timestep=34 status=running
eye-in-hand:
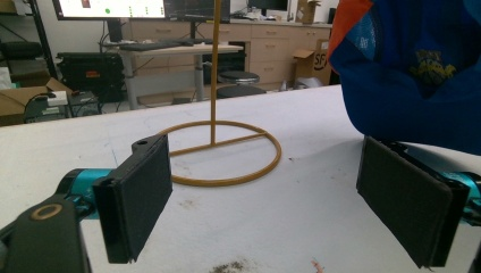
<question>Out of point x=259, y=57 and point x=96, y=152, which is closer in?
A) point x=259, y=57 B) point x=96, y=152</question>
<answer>B</answer>
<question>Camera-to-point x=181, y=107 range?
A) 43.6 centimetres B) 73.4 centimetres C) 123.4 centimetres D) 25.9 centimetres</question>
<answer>A</answer>
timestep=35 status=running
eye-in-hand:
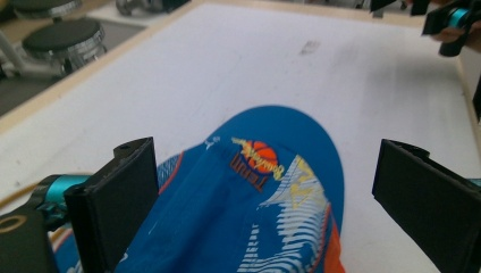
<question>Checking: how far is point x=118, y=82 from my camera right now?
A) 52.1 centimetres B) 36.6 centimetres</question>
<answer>B</answer>
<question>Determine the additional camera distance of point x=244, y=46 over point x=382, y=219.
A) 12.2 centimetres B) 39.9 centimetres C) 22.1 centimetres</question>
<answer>C</answer>
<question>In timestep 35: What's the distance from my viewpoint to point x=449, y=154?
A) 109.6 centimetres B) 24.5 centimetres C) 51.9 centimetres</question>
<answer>B</answer>
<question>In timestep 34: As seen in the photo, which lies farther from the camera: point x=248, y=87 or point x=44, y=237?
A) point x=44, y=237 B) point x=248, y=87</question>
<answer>B</answer>
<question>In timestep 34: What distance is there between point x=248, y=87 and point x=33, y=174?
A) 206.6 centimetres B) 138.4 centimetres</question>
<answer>B</answer>
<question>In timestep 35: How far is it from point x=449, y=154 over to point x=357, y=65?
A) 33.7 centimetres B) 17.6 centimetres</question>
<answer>B</answer>
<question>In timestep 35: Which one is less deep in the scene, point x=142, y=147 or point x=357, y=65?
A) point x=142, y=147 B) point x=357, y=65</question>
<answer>A</answer>
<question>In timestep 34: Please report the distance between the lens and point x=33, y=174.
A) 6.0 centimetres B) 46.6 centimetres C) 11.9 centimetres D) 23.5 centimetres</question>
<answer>D</answer>
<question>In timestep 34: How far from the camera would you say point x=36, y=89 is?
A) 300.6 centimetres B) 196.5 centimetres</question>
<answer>B</answer>
